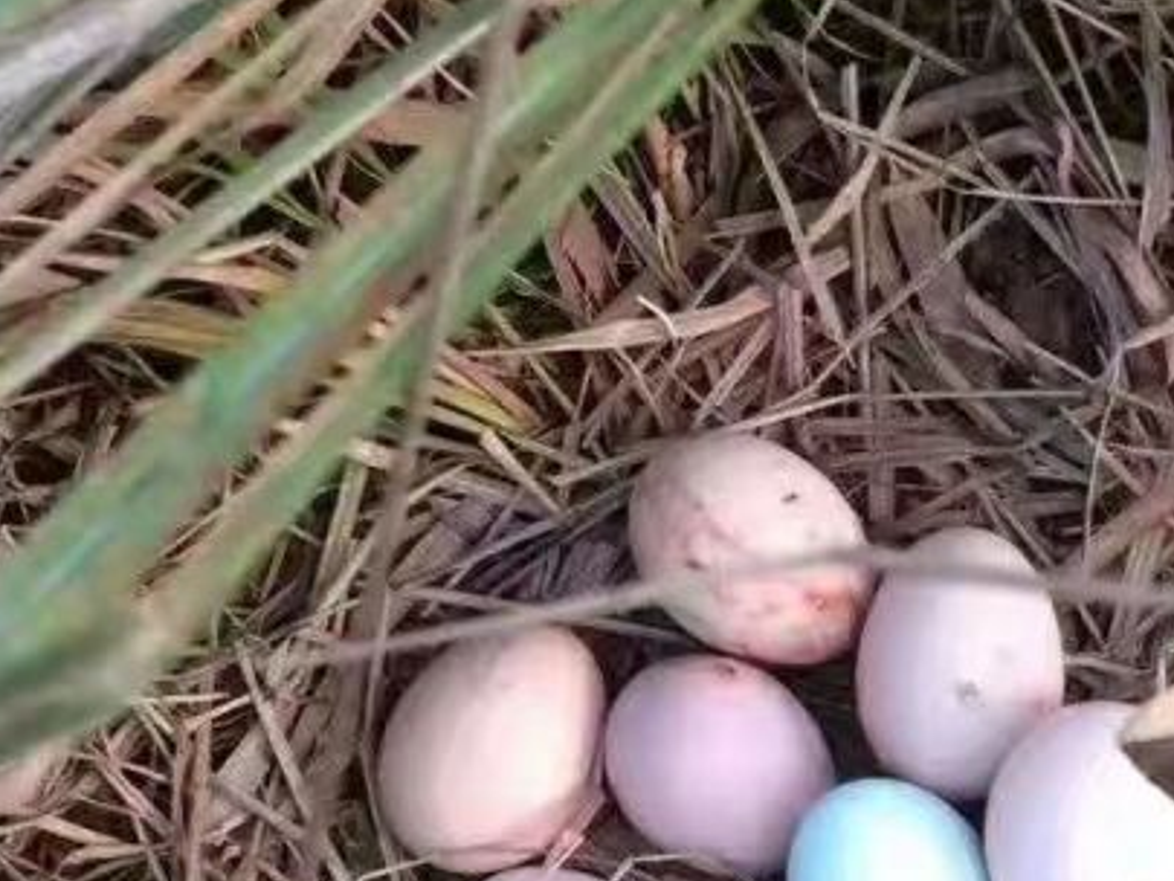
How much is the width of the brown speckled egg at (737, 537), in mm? 39 millimeters
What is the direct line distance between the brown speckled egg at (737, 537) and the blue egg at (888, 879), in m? 0.07 meters
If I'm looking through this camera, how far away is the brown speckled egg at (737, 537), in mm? 732 millimeters
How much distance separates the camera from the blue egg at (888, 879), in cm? 74 centimeters
